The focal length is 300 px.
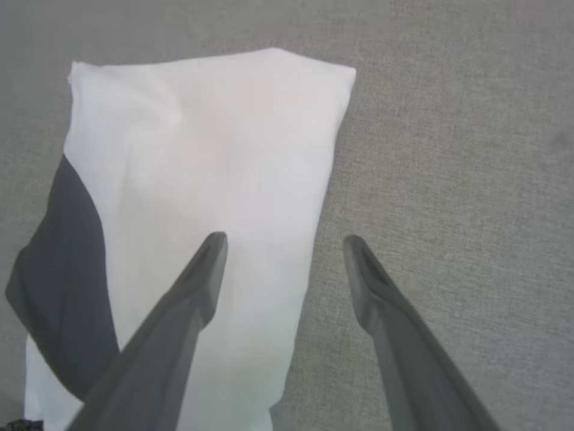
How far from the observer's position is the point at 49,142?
0.673 feet

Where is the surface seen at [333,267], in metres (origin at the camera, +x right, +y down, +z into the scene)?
(0.027, 0.030, 0.171)

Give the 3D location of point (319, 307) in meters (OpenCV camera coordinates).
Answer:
(0.018, 0.052, 0.168)

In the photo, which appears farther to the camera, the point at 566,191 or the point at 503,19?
the point at 503,19

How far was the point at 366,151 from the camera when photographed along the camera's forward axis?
18.5 centimetres

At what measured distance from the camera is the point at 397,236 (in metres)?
0.171

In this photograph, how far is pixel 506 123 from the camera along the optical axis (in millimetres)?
185

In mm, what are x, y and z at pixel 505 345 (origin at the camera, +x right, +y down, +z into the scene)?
(113, 67, 155)

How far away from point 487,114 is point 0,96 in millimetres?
360

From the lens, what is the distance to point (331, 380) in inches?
6.37

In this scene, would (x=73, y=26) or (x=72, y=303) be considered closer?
(x=72, y=303)

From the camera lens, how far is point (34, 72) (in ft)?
0.733

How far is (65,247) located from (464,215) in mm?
234

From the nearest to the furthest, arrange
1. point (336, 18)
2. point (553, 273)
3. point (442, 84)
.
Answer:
point (553, 273)
point (442, 84)
point (336, 18)

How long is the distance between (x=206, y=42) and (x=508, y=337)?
0.267m

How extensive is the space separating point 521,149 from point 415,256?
94 mm

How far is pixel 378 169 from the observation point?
182mm

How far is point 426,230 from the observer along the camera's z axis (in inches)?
6.72

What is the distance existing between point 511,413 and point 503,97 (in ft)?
0.595

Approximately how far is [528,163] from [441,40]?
10.2cm

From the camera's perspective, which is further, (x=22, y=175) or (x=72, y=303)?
(x=22, y=175)

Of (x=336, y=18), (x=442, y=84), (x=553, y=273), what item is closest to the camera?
(x=553, y=273)

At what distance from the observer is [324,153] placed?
0.158m
